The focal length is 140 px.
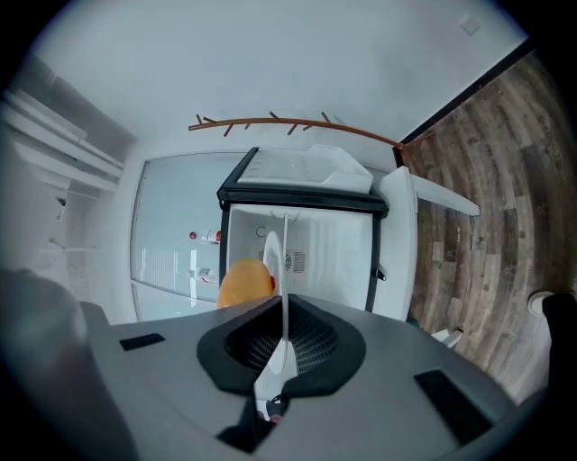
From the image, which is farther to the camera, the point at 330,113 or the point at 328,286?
the point at 330,113

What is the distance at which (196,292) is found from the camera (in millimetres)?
799

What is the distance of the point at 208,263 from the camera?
0.823 m

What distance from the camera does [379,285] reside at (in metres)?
0.364

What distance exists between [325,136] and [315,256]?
2.955 feet

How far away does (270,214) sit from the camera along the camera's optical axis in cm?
42.3

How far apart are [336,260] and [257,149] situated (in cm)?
60.3

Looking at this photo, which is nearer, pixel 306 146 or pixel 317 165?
pixel 317 165

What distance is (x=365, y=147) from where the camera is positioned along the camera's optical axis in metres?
0.928

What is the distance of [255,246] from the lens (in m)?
0.553

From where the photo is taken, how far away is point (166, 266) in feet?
2.584

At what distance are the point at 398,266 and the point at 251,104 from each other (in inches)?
45.60

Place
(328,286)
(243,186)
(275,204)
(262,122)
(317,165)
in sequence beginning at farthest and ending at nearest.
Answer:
(262,122) → (328,286) → (317,165) → (275,204) → (243,186)

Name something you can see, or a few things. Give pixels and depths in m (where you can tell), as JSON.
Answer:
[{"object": "plate", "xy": [279, 261]}, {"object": "food", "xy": [243, 284], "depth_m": 0.125}]

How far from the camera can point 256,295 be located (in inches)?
4.79

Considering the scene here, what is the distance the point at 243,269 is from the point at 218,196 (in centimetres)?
25.5

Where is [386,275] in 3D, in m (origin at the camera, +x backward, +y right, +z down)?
(-0.346, 0.298, 0.145)

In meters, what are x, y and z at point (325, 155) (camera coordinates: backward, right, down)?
(-0.532, 0.163, -0.313)
